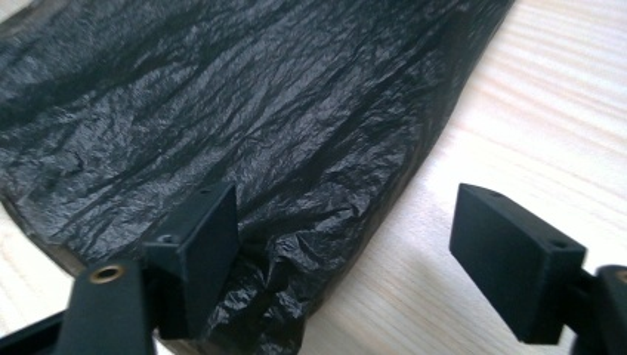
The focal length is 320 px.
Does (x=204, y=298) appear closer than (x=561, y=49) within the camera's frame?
Yes

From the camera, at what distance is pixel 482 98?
16.7cm

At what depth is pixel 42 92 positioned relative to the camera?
0.185 meters

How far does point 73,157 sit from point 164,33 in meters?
0.092

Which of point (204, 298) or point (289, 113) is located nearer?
point (204, 298)

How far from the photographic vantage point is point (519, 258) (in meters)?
0.072

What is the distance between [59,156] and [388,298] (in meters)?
0.180

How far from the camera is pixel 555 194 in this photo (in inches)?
5.54

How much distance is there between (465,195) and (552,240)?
28mm

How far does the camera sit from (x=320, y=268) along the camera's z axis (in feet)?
0.335

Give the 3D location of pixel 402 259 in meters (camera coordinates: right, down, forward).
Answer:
(0.040, 0.036, 0.142)

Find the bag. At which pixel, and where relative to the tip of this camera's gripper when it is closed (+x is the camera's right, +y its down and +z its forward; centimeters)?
(222, 95), offset (-5.8, -5.1, 6.2)

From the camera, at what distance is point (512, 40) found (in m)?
0.181

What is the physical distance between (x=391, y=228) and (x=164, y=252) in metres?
0.109

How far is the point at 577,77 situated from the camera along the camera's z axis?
0.165m

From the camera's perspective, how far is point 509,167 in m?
0.149

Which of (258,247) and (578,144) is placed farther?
(578,144)

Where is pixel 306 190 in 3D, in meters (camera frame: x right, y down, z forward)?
(-0.002, 0.005, 0.125)
